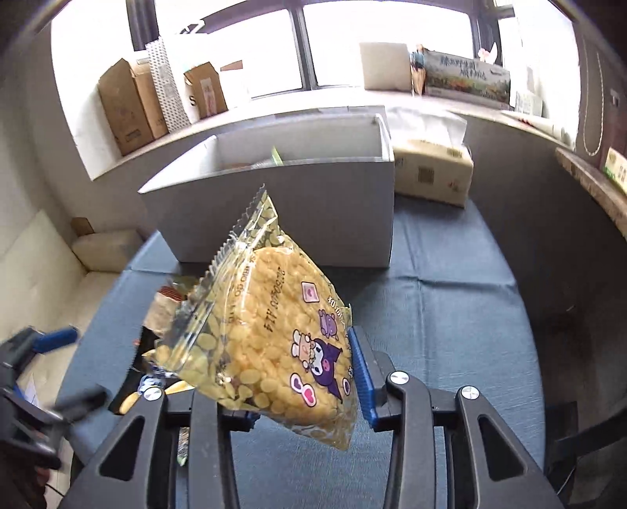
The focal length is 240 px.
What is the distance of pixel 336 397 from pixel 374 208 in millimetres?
163

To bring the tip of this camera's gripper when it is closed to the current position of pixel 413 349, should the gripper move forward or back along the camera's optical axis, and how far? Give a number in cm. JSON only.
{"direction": "forward", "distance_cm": 5.3}

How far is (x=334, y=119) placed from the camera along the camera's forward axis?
1.040 feet

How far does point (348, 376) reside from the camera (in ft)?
0.30

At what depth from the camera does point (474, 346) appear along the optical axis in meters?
0.17

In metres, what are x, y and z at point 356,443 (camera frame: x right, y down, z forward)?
(0.034, 0.124, 0.139)

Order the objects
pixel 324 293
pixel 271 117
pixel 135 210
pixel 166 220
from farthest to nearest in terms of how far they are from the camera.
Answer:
pixel 135 210
pixel 271 117
pixel 166 220
pixel 324 293

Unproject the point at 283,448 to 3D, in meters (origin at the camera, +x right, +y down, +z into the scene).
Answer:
(-0.019, 0.132, 0.143)

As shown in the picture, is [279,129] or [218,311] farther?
[279,129]

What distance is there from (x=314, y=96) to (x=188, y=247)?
22.43 inches

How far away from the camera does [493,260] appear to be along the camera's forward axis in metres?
0.23

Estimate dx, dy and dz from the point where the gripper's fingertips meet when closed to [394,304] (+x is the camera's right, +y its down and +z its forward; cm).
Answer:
(8.0, -0.4, 8.7)

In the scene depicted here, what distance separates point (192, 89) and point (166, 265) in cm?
73.3

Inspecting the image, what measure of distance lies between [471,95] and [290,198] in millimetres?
719

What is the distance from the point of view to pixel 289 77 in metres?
0.76

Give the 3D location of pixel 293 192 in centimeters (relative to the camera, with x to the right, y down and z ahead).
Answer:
(-1.3, -6.8, 20.3)

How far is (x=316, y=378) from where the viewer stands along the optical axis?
7.5 centimetres

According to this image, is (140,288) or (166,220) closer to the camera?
(166,220)

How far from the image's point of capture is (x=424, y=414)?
2.25 inches

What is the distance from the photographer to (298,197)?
0.676ft

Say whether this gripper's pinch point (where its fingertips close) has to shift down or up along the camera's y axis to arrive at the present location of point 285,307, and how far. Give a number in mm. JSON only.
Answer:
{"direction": "up", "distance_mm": 24}

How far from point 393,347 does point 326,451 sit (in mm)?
101

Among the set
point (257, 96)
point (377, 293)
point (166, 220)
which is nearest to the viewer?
point (377, 293)

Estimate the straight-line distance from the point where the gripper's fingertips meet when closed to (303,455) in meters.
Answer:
0.10

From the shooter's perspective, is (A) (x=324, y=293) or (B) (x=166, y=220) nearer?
(A) (x=324, y=293)

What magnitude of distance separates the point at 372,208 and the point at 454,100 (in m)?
0.58

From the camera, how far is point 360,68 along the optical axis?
21.63 inches
